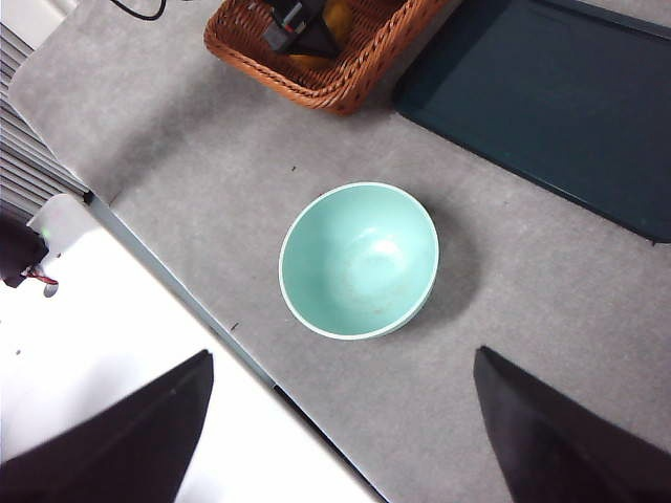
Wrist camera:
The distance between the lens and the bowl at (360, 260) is 392 mm.
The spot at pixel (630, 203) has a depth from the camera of 338 mm.
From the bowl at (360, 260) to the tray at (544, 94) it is 204 mm.
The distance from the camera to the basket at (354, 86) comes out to 392 mm.
